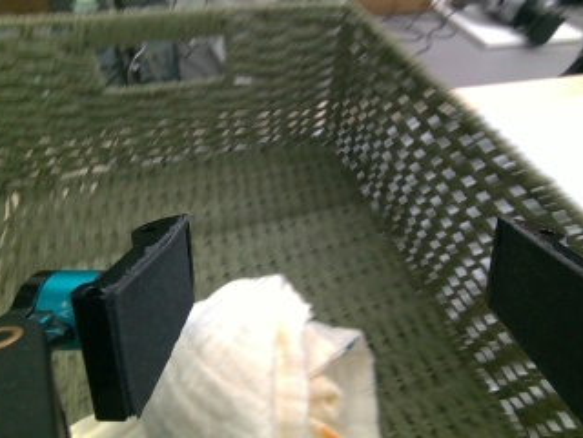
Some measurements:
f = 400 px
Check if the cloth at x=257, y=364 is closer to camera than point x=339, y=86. yes
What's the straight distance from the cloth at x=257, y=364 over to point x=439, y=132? about 14.7 cm
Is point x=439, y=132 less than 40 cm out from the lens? yes
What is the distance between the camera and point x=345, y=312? about 24.0 cm
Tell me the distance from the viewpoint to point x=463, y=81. about 180.7 cm
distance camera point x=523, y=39 about 210.2 cm
